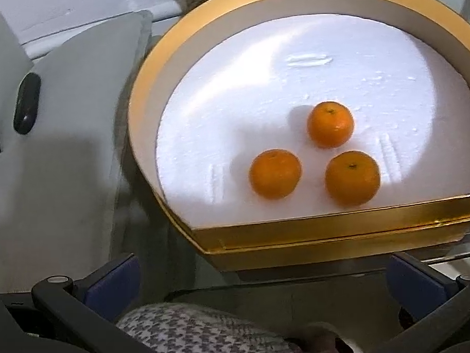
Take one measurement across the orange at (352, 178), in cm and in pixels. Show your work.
Real size ≈ 4.7 cm
Opposite edges: (325, 178), (380, 178)
Size in the image = 380 − 325 = 55 px
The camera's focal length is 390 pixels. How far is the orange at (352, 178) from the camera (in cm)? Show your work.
Depth = focal length × real size / size in the image = 390 × 4.7 / 55 = 33.3 cm
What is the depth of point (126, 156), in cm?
41.7
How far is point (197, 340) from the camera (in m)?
0.27
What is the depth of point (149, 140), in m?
0.38
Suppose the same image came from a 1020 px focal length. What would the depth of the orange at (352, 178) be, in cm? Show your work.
Depth = focal length × real size / size in the image = 1020 × 4.7 / 55 = 87.2 cm
